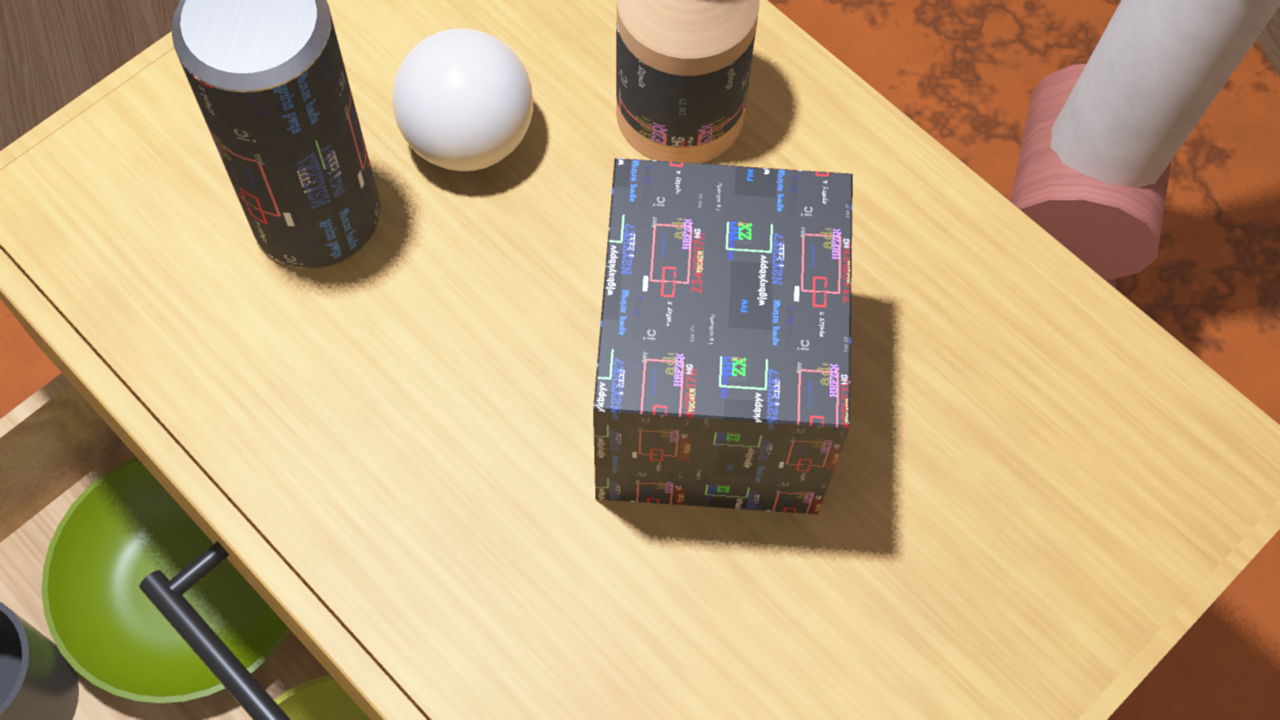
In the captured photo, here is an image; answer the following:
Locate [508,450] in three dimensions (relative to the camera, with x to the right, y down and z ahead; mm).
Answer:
(-51, 35, 607)

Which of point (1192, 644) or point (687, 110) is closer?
point (687, 110)

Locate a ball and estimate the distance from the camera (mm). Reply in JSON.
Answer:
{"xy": [462, 99], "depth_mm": 611}

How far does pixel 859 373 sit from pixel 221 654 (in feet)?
0.91

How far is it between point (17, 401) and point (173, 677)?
30.0 centimetres

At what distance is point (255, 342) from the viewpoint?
624 millimetres

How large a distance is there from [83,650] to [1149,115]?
1.949 feet

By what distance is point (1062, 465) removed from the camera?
609mm

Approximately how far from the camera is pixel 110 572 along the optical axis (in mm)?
823

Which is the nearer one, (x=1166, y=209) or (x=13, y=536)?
(x=13, y=536)

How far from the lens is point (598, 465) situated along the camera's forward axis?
0.56m

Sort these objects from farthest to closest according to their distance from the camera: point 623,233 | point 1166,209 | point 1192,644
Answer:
point 1166,209 > point 1192,644 > point 623,233

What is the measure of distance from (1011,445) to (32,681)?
46.2 centimetres

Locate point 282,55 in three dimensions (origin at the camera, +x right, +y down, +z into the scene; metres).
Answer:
(-0.118, -0.100, 0.520)

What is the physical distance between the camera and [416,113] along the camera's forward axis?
617mm

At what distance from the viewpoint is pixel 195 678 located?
2.599 feet

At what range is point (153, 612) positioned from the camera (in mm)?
816

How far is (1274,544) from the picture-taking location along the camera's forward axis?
983 mm
